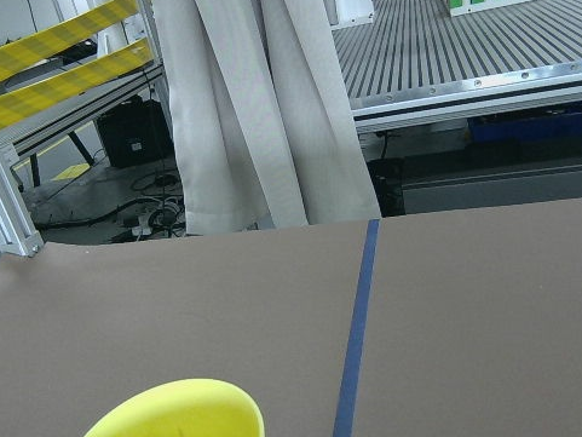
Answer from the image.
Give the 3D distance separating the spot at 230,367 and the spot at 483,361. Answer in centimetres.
about 16.1 cm

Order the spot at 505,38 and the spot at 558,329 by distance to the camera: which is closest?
the spot at 558,329

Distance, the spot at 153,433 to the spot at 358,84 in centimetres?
about 103.7 cm

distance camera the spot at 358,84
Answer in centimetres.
about 118.0 cm

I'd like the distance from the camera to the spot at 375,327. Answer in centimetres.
about 38.8 cm

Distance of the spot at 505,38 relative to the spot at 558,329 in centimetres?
about 108.6 cm

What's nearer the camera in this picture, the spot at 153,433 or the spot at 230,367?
the spot at 153,433

